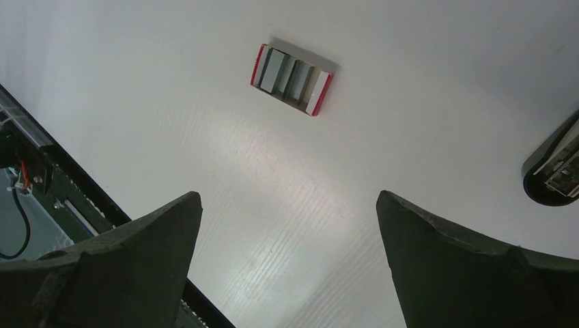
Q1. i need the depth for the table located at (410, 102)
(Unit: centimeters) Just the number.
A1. 21.5

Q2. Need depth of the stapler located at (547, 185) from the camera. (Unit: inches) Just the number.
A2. 6.6

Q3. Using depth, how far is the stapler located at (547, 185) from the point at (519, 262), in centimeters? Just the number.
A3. 14.3

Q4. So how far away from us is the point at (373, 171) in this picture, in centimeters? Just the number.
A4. 24.0

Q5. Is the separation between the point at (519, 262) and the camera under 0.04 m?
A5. no

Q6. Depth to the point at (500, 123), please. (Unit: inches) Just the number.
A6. 7.6

